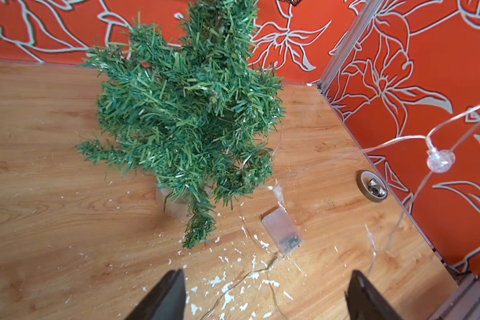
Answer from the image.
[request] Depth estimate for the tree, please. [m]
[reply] About 0.223 m.
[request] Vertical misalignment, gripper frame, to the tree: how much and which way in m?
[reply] 0.022 m up.
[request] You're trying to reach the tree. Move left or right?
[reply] Left.
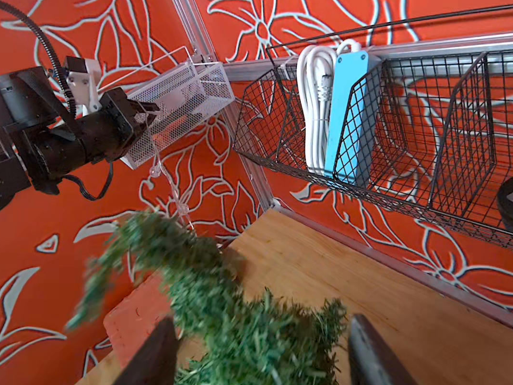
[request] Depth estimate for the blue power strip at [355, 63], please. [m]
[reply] About 0.400 m.
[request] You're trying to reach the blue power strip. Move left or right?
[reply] Right.
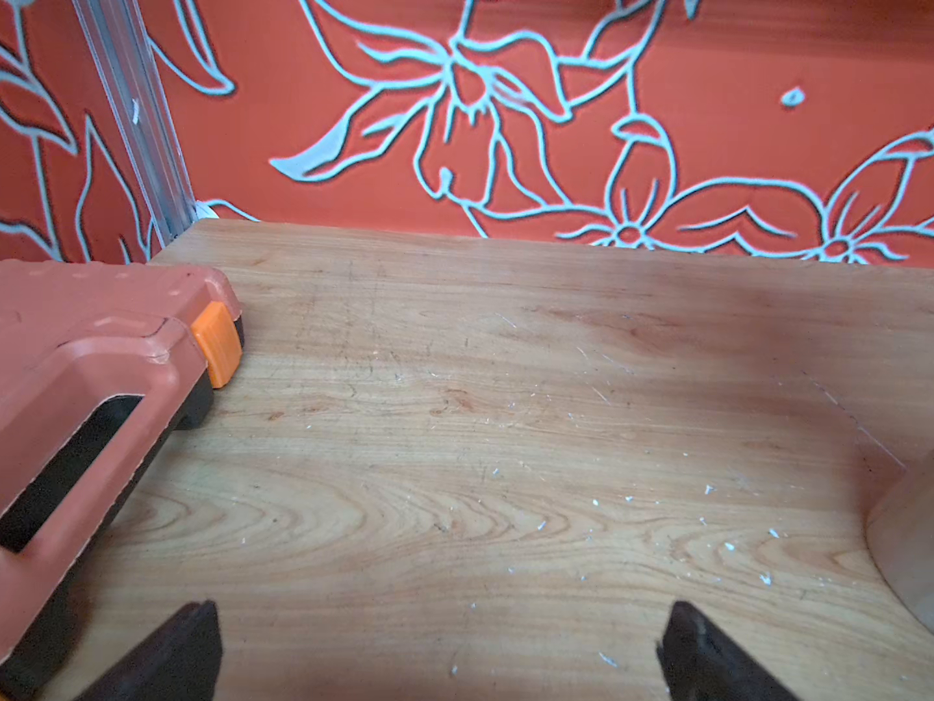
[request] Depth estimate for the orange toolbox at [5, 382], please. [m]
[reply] About 0.191 m.
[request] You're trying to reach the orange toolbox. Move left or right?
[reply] Left.
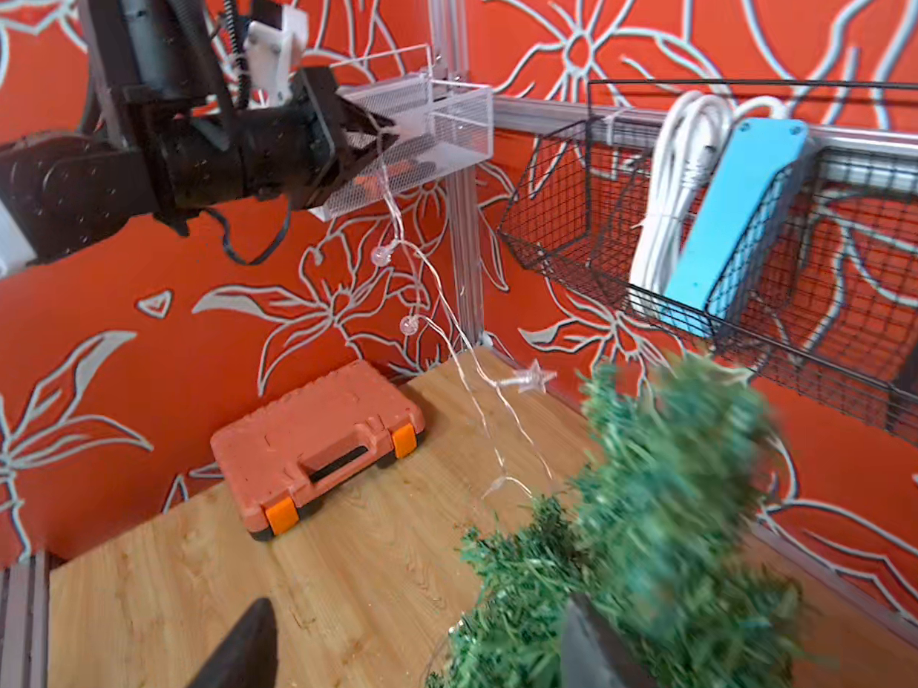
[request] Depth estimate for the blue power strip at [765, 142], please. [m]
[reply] About 0.377 m.
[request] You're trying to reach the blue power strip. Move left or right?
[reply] Right.
